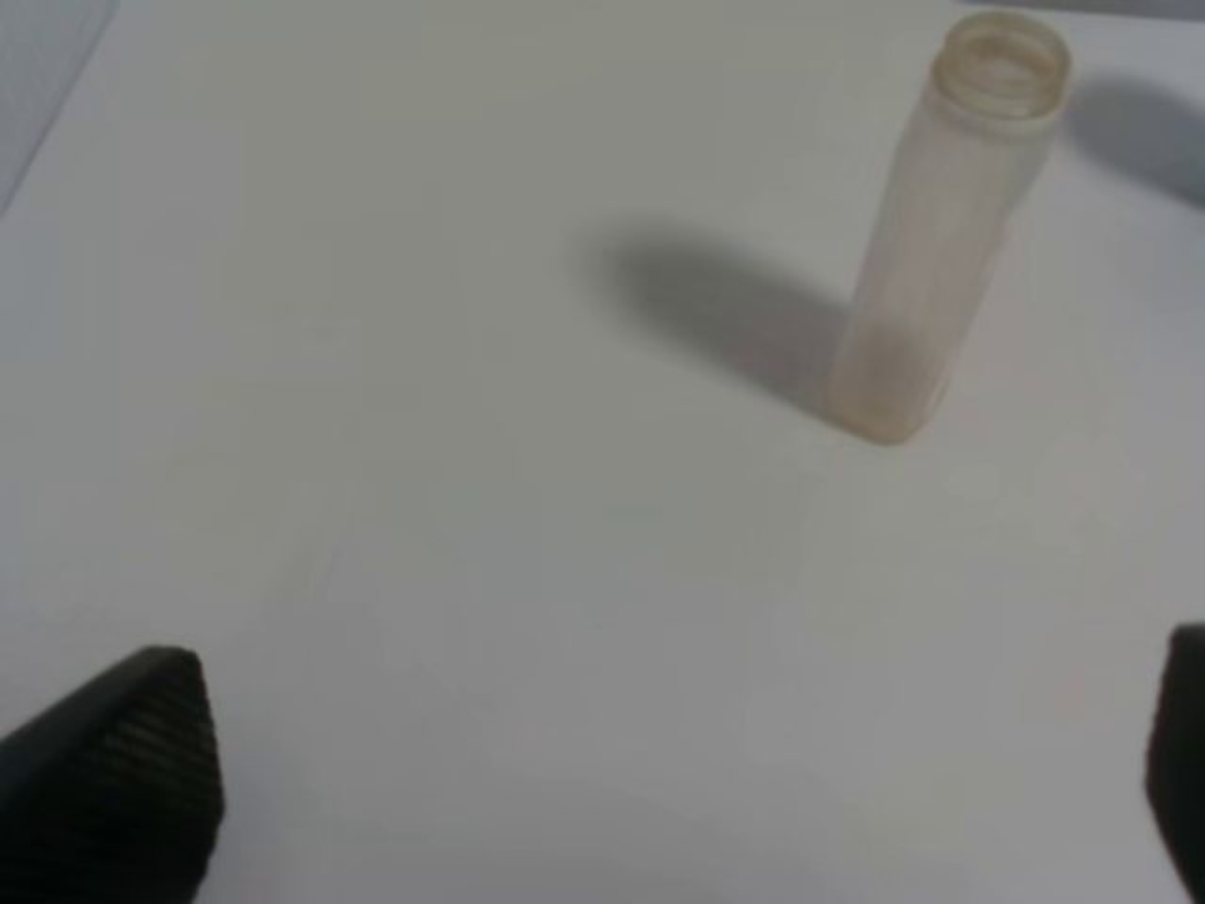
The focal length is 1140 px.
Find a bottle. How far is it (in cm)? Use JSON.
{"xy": [972, 149], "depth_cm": 31.9}
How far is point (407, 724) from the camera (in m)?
0.35
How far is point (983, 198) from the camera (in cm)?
33.2
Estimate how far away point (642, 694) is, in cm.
35.8
